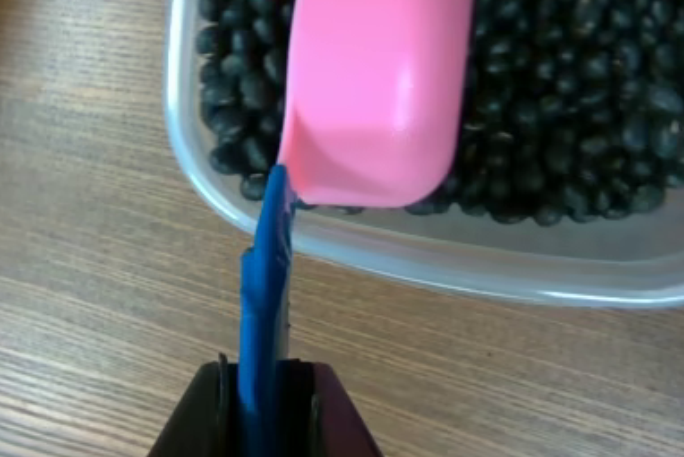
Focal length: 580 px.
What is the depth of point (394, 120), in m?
0.128
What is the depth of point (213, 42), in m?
0.157
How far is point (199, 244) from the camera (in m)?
0.243
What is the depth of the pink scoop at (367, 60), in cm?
13.3
